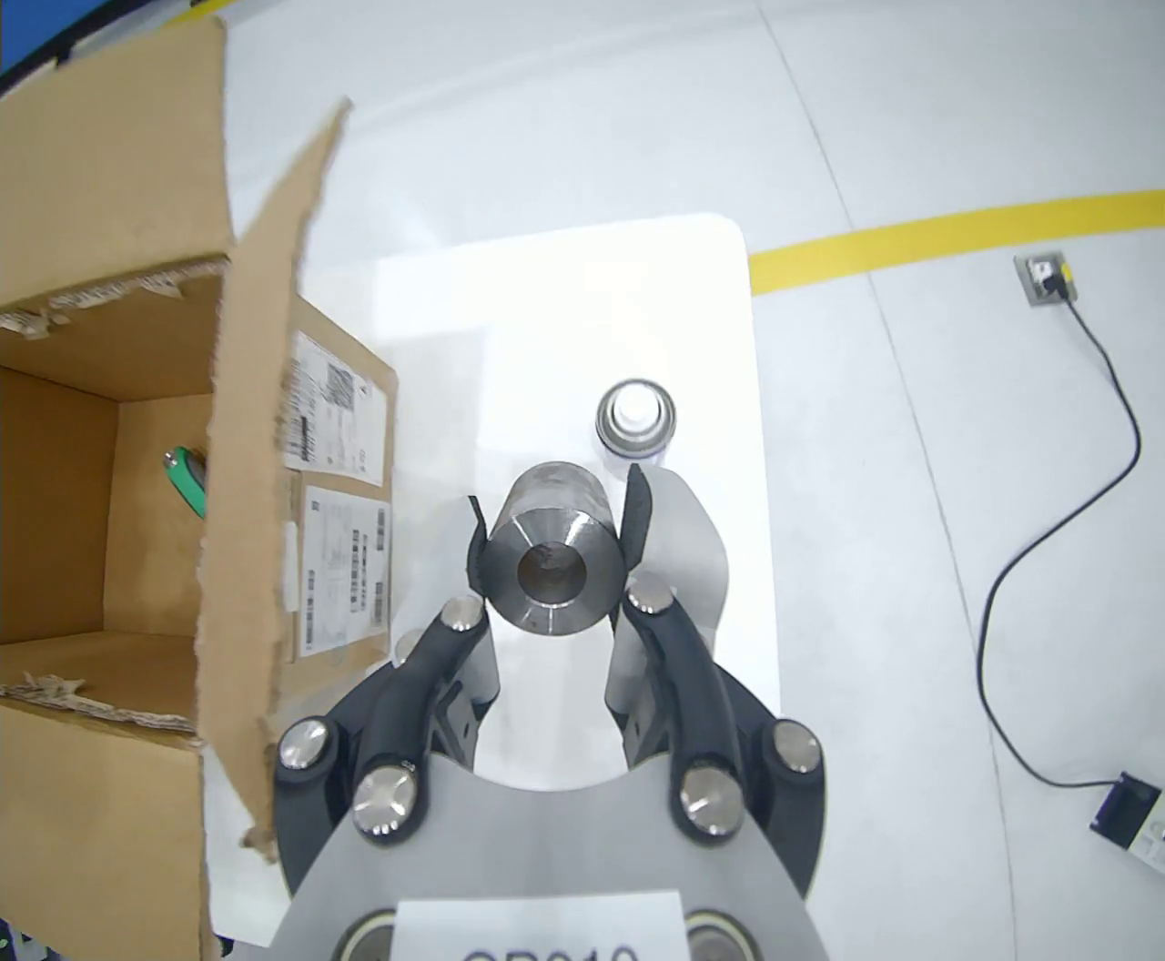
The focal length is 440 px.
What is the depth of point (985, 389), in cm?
80.3
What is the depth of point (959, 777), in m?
0.71
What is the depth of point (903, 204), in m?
0.89
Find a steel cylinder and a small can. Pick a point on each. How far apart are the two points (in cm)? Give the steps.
Steel cylinder: pixel (552, 570), depth: about 11.3 cm
Small can: pixel (636, 419), depth: about 23.5 cm
Difference across the image: about 6.9 cm
Depth difference = 23.5 - 11.3 = 12.2 cm
Distance = sqrt(difference across the image^2 + depth difference^2) = sqrt(6.9^2 + 12.2^2) = 14.0 cm
